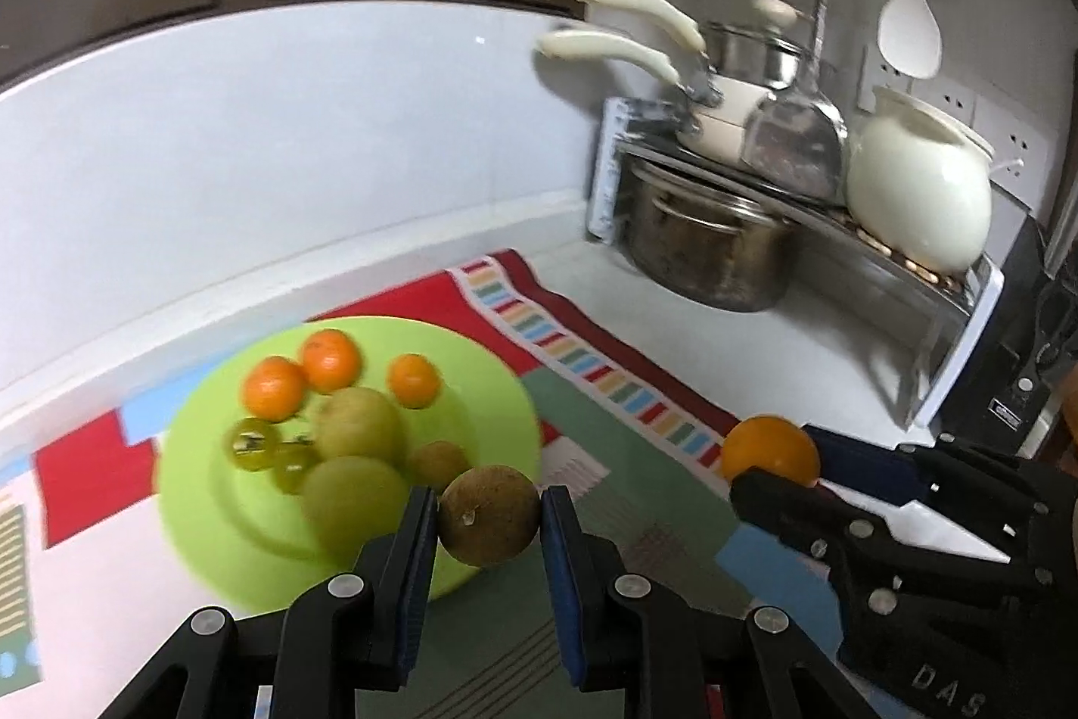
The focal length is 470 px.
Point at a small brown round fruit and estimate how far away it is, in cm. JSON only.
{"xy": [490, 524], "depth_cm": 11.4}
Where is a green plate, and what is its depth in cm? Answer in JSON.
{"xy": [206, 496], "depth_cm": 21.2}
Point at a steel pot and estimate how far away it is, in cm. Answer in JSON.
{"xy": [706, 246], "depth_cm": 37.6}
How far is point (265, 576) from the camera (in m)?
0.18
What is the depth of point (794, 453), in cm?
12.8
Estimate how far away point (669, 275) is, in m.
0.42
